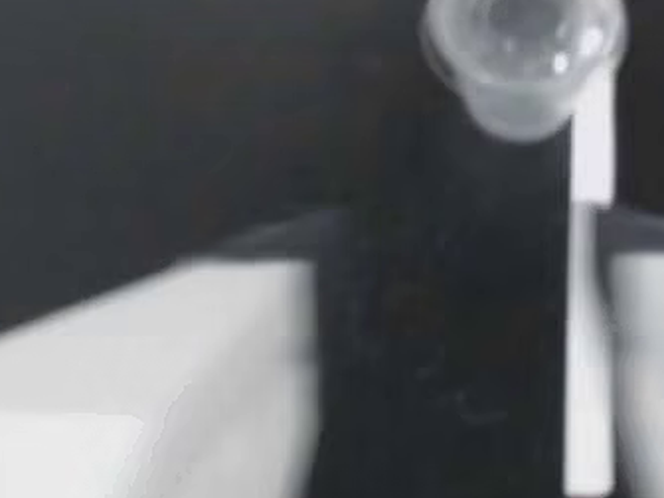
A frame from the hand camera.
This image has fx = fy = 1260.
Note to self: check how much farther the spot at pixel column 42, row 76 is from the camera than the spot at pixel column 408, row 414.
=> 5.3 centimeters
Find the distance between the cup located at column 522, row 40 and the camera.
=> 27.4 centimeters
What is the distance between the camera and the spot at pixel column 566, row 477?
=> 26.0 centimeters
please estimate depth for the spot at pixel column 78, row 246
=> 29.8 centimeters
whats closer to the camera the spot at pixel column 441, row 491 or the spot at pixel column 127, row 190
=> the spot at pixel column 441, row 491
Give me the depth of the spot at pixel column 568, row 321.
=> 27.6 centimeters
